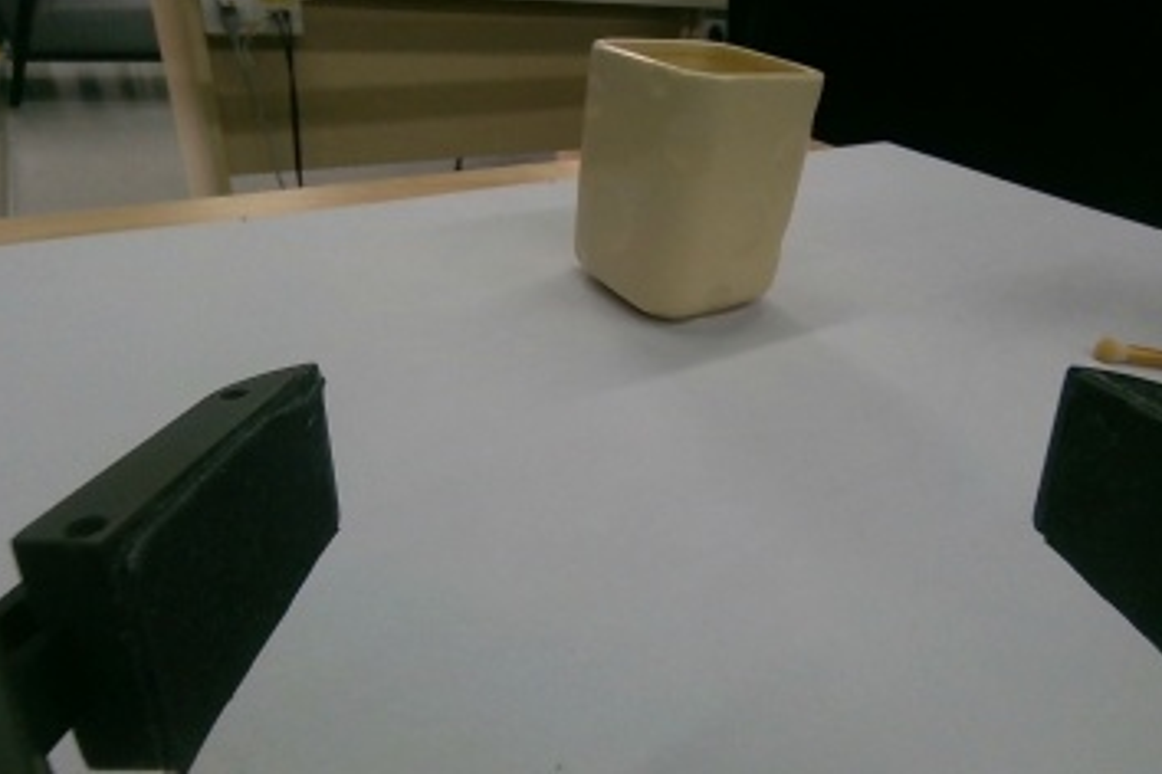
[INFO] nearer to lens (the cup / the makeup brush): the cup
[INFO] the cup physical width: 0.097 m
